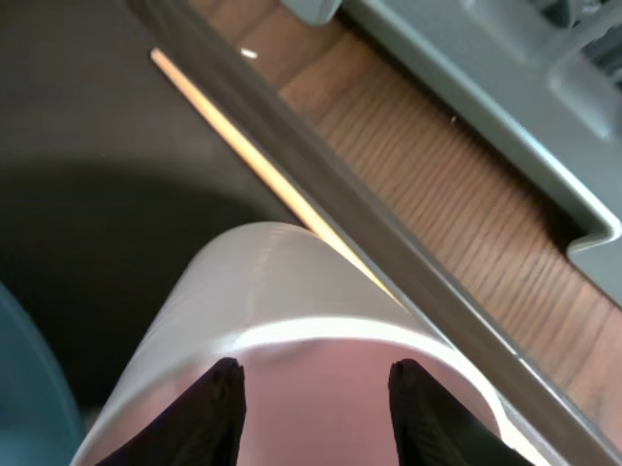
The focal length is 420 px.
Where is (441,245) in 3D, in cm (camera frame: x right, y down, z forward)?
(5.7, 0.5, 18.2)

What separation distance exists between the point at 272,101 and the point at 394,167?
0.059 meters

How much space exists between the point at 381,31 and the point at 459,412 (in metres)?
0.154

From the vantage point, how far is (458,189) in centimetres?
18.9

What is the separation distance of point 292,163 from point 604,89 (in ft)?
0.366

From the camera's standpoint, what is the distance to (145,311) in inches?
5.82

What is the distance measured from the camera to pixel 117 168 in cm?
15.4

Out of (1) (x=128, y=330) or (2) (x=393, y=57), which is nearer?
(1) (x=128, y=330)

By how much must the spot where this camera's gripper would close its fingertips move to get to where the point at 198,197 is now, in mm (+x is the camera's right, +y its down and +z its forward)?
(-42, -47, 64)

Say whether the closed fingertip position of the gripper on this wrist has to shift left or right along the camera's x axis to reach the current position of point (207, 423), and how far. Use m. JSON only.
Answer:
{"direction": "left", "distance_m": 0.017}

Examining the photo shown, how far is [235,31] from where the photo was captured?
0.177 metres

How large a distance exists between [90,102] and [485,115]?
153mm

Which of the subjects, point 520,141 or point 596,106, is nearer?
point 596,106

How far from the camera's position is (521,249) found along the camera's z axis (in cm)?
19.2

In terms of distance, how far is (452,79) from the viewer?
16.2 cm

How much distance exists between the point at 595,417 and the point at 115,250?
0.709 ft

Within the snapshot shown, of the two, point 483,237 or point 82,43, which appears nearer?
point 82,43

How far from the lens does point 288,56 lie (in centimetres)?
18.1

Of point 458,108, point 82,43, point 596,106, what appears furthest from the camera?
point 458,108

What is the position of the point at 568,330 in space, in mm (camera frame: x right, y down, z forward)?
(119, 45, 191)

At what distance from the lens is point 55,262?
0.144 meters

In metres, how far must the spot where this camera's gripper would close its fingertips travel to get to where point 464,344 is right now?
0.101

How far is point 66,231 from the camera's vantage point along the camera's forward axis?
14.7cm

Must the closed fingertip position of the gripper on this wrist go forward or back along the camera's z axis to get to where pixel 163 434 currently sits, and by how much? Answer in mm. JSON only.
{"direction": "back", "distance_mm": 34}

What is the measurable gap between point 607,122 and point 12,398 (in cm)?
20.5

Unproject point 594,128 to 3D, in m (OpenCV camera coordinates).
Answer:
(0.096, -0.035, 0.140)

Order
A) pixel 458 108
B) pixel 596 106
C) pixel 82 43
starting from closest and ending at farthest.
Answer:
1. pixel 596 106
2. pixel 82 43
3. pixel 458 108
